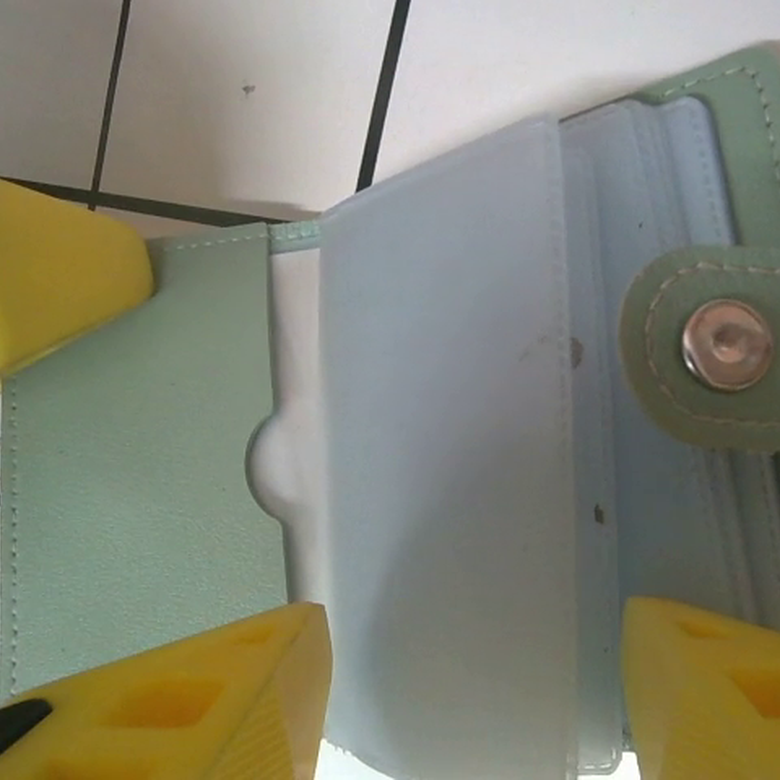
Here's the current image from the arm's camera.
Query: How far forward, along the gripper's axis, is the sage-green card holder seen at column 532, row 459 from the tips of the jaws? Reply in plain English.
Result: Projected onto the approach axis, the distance from the fingertips to the sage-green card holder seen at column 532, row 459 comes to 1.0 cm.
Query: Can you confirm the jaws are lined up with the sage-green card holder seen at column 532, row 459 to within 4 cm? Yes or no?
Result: yes
